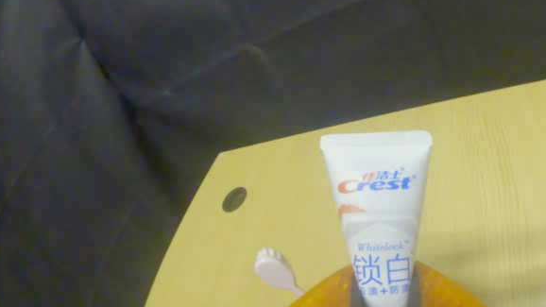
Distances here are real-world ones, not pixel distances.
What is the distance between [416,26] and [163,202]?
0.80m

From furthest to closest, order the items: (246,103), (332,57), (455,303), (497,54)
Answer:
(246,103), (332,57), (497,54), (455,303)

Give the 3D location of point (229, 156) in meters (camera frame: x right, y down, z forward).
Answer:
(-0.100, 0.008, 0.683)

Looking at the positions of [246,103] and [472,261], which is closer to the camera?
[472,261]

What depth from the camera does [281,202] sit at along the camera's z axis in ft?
1.46

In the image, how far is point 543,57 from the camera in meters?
0.31

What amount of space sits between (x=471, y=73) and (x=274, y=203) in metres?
0.40

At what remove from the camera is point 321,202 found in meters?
0.39

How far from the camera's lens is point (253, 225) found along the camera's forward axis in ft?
1.47

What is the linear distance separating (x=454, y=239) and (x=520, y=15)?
0.38 meters

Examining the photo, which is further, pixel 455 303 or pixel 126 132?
pixel 126 132

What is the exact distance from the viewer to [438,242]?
24.8 cm

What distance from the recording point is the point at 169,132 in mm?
853

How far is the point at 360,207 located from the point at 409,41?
43.0 cm

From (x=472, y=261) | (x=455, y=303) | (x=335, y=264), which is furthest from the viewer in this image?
(x=335, y=264)

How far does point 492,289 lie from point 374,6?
18.07 inches

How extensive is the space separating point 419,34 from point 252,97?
0.37m

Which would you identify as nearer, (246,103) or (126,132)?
(246,103)

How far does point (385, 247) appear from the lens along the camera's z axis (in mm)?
107

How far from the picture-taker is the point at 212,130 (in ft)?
2.53

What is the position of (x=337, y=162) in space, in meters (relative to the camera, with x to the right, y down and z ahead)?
(0.021, 0.003, 0.099)

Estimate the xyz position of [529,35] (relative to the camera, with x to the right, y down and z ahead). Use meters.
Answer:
(0.366, -0.208, 0.301)

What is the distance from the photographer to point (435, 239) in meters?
0.25
